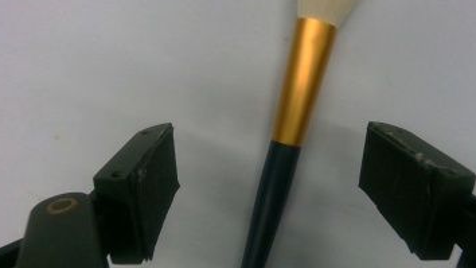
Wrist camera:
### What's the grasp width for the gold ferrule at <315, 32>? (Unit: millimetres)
Looks like 14 millimetres.

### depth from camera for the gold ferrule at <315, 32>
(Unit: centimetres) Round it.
The gold ferrule at <315, 32> sits about 10 centimetres away.

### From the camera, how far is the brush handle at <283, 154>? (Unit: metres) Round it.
Roughly 0.11 metres from the viewpoint.

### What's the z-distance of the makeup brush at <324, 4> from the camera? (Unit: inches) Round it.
The makeup brush at <324, 4> sits about 4 inches away.

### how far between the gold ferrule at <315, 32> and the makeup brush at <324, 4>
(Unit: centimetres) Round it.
1 centimetre

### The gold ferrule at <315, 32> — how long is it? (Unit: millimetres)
Probably 46 millimetres.

